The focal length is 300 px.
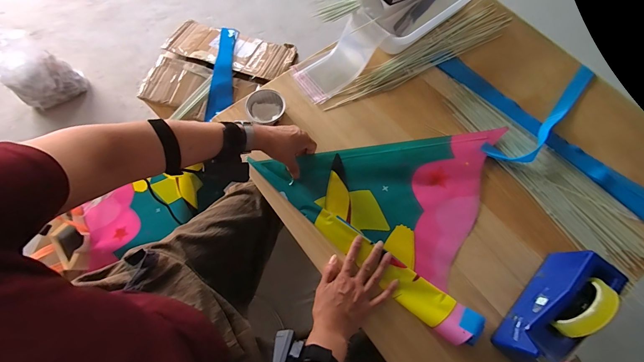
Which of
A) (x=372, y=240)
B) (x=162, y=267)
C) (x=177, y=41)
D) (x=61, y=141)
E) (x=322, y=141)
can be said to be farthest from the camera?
(x=177, y=41)

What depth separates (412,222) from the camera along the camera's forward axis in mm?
593

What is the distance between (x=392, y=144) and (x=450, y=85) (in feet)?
0.724

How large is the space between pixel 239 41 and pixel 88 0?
117.1 cm

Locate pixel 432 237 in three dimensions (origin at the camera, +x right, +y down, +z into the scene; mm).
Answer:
(214, 110, 582)

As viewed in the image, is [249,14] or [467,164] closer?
[467,164]

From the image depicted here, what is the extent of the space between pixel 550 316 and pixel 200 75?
1022mm

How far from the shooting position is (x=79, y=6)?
1546mm

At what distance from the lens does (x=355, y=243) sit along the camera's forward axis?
1.874 feet

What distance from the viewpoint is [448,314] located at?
0.518 meters

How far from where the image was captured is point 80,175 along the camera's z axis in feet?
1.122

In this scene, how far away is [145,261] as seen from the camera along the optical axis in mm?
504

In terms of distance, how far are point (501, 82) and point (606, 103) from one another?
22.8cm

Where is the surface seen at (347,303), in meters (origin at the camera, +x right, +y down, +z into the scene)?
(0.044, 0.210, 0.516)

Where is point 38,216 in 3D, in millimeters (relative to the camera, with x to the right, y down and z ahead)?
(-266, 33, 282)

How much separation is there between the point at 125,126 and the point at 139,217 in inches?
22.90

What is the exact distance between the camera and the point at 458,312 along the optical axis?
0.518m

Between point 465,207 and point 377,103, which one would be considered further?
point 377,103

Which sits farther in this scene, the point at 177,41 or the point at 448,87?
the point at 177,41

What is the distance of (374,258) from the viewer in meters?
0.560

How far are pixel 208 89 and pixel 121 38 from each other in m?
0.966

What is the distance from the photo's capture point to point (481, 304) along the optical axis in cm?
53.5

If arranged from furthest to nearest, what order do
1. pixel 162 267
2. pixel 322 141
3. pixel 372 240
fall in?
pixel 322 141 → pixel 372 240 → pixel 162 267
